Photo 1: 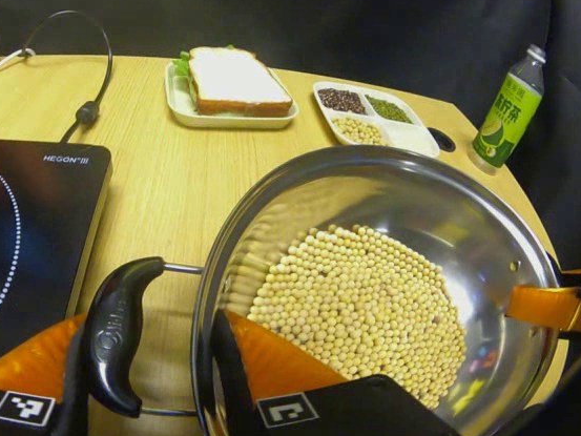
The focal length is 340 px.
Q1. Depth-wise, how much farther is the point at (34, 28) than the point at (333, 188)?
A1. The range offset of the point at (34, 28) beyond the point at (333, 188) is 10.3 centimetres.

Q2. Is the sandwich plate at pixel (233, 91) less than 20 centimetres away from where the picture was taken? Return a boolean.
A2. false

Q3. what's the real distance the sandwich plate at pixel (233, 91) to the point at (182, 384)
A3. The Euclidean distance from the sandwich plate at pixel (233, 91) to the point at (182, 384) measures 29.5 centimetres.

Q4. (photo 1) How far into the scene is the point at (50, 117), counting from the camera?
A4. The picture puts the point at (50, 117) at a depth of 26.0 centimetres.

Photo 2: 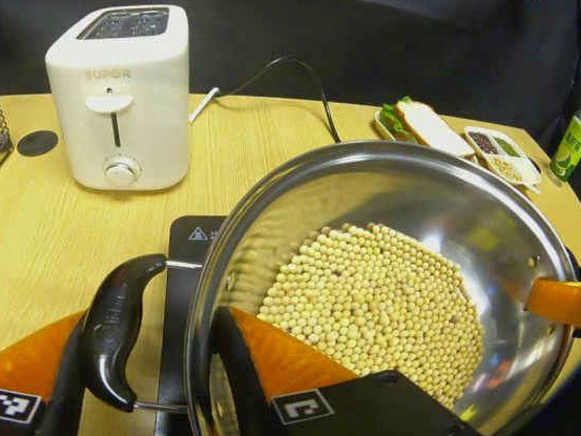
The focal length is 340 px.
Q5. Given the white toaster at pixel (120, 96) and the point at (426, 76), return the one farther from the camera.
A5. From the camera's viewpoint, the farther of the white toaster at pixel (120, 96) and the point at (426, 76) is the point at (426, 76).

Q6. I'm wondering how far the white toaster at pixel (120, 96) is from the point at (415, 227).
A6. In the real scene, the point at (415, 227) and the white toaster at pixel (120, 96) are separated by 24.9 centimetres, point to point.

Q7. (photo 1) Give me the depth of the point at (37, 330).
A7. The camera sees the point at (37, 330) at a depth of 11.1 centimetres.

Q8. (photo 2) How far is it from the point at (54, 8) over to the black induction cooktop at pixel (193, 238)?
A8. The actual distance between the point at (54, 8) and the black induction cooktop at pixel (193, 238) is close to 44.8 centimetres.

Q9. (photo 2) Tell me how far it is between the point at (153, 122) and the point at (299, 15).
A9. The point at (153, 122) and the point at (299, 15) are 35.9 centimetres apart.

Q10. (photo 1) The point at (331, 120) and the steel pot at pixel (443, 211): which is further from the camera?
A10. Out of the point at (331, 120) and the steel pot at pixel (443, 211), the one further from the camera is the point at (331, 120).

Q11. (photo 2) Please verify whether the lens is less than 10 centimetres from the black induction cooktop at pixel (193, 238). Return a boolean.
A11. false

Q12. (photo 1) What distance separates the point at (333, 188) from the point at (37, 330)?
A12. Measured in 3D, the distance from the point at (333, 188) to the point at (37, 330) is 19.6 centimetres.

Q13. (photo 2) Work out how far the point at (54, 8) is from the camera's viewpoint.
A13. From where the picture was taken, the point at (54, 8) is about 30.4 centimetres away.

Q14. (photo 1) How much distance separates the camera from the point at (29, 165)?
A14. From the lens, the point at (29, 165) is about 16.4 centimetres away.

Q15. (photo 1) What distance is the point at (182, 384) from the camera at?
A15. Measured from the camera, the point at (182, 384) is 16.6 centimetres away.

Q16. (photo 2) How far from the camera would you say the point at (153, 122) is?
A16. The point at (153, 122) is at a depth of 23.4 centimetres.

